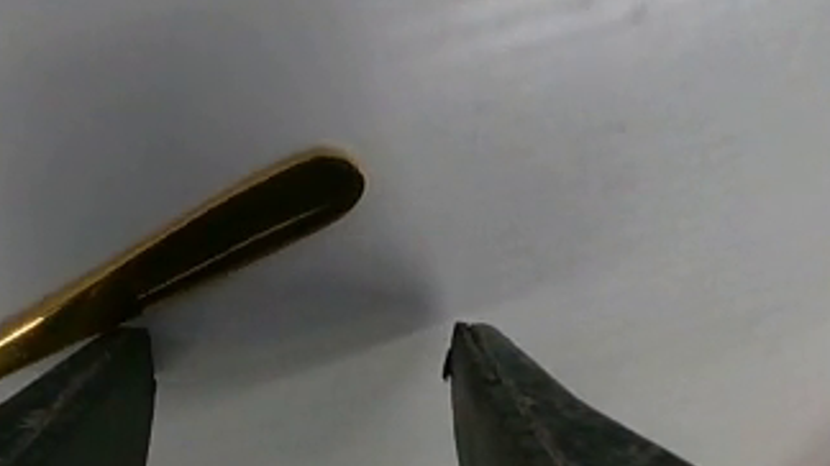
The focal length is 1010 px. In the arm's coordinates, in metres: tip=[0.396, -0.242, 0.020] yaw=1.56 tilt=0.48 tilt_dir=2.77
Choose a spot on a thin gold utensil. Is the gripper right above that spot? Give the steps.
Thin gold utensil: at (298, 195)
Spot straight below the gripper: (294, 324)
Error right in the picture: about 0.001 m
Error up in the picture: about 0.022 m
Picture right, in the arm's axes = (cos(yaw), sin(yaw)) = (cos(1.56), sin(1.56)) = (0.011, 1.000)
Picture up, in the arm's axes = (-sin(yaw), cos(yaw)) = (-1.000, 0.011)
Move = error right * picture right + error up * picture up = 0.001 * (0.011, 1.000) + 0.022 * (-1.000, 0.011) = (-0.022, 0.001) m
Target = tip + move = (0.396, -0.242) + (-0.022, 0.001) = (0.374, -0.241) m
Distance to move = sqrt((-0.022)^2 + 0.001^2) = 0.022 m
Lined up (within 0.02 m)? 0.022 >= 0.02, so no
